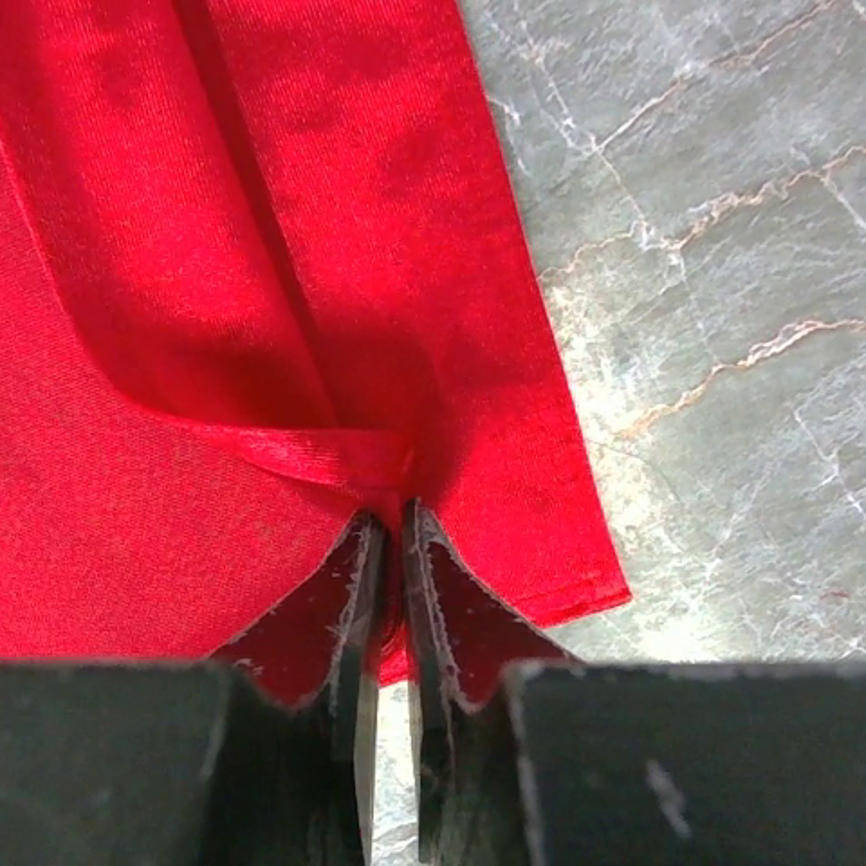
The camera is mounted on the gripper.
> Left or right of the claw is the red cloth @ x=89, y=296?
That's left.
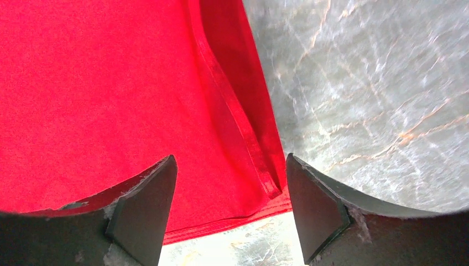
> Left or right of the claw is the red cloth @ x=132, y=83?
That's left.
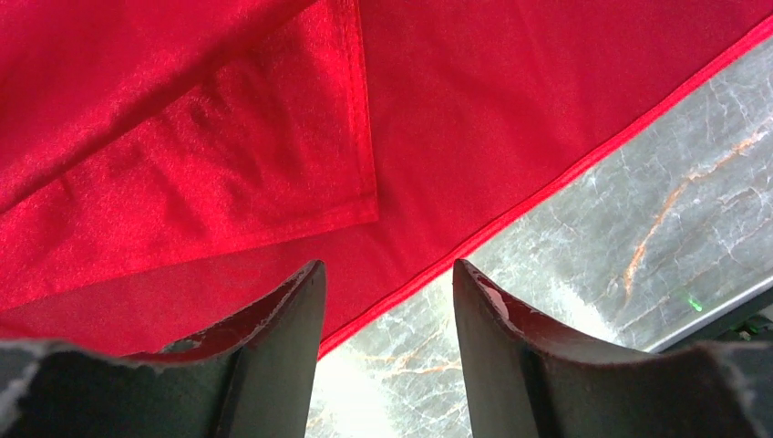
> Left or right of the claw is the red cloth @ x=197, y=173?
That's left.
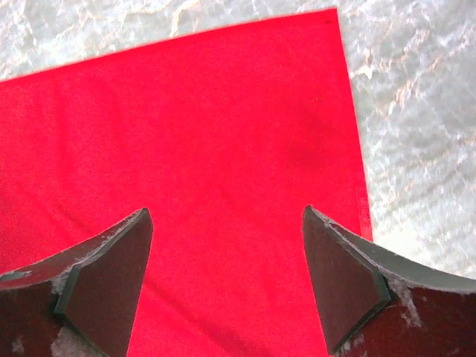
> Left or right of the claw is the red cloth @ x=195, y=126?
That's left.
